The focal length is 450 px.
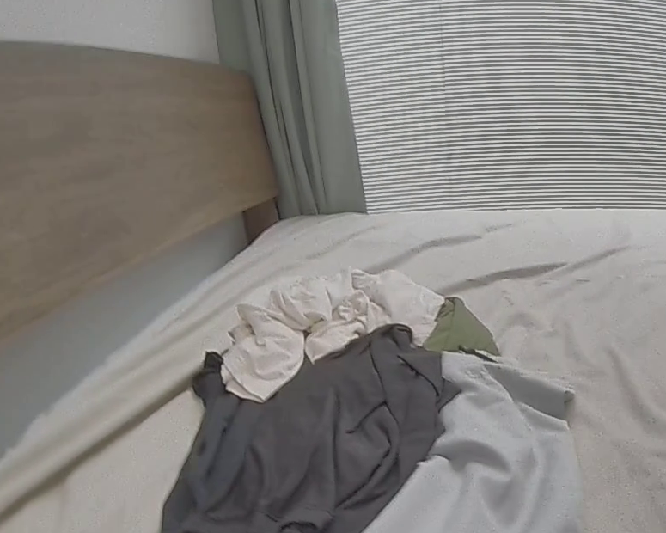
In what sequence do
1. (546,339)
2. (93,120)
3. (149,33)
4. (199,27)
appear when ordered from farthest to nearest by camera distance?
(199,27)
(149,33)
(93,120)
(546,339)

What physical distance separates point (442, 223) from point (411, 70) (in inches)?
23.07

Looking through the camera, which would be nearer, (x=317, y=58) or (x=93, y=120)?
(x=93, y=120)

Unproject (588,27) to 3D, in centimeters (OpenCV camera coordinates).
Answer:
(74.7, -81.1, 122.2)

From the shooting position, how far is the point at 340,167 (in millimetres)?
1423

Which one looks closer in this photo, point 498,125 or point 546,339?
point 546,339

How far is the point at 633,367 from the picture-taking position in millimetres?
399

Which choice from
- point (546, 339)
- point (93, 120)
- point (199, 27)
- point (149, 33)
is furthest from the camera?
point (199, 27)

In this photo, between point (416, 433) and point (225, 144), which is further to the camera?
point (225, 144)

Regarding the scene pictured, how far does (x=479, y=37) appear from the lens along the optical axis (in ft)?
4.355

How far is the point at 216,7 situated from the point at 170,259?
0.846m

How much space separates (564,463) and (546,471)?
0.064ft

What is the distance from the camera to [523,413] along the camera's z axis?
1.182ft

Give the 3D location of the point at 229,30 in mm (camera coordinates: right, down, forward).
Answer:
(-337, -711, 1349)

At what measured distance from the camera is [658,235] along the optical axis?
0.846 metres

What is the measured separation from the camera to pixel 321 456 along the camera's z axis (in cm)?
30.4

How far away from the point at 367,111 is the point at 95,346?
3.596 ft

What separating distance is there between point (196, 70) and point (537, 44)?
3.262ft

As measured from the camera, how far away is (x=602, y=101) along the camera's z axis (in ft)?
4.157

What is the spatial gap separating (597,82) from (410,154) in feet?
2.170

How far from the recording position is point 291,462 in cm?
30.6

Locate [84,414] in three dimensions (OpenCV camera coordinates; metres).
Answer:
(-0.285, 0.148, 0.472)

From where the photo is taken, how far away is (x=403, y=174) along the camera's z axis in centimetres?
149.6
